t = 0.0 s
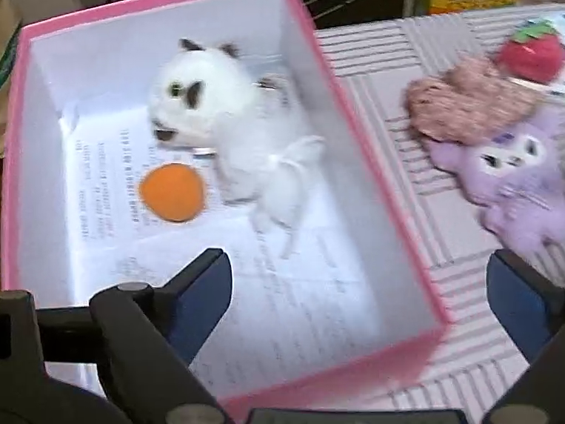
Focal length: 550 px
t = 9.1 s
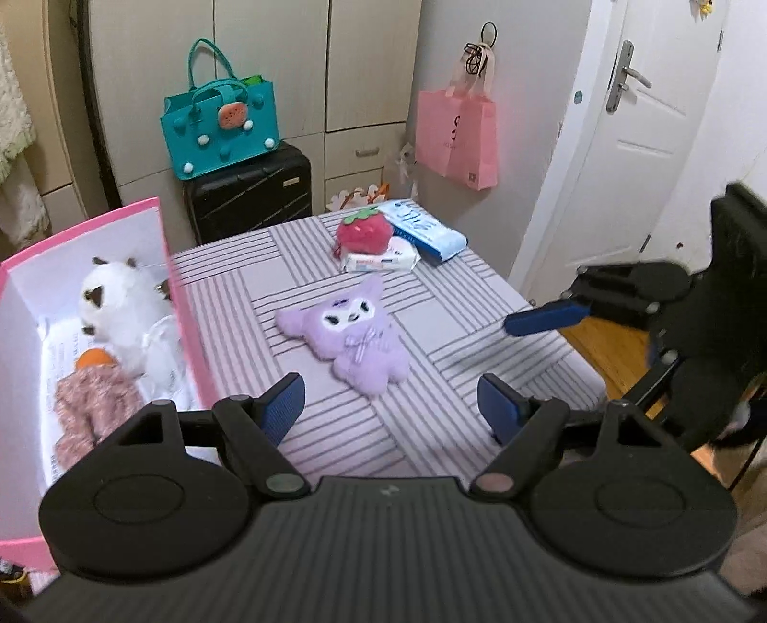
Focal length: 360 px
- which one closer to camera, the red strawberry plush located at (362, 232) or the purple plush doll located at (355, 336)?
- The purple plush doll
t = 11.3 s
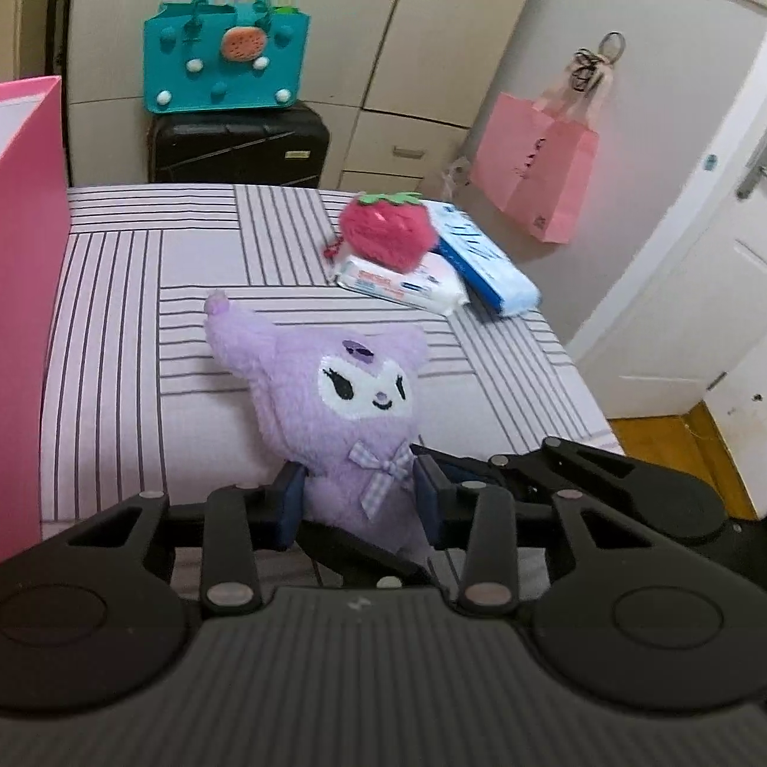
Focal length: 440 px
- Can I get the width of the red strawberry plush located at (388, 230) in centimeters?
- ~6.1 cm
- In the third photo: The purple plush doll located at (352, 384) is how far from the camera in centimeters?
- ~15.6 cm
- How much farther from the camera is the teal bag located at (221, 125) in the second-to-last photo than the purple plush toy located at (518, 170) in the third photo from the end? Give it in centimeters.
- 32.6 cm
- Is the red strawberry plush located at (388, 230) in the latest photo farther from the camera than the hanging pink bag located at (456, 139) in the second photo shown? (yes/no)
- No
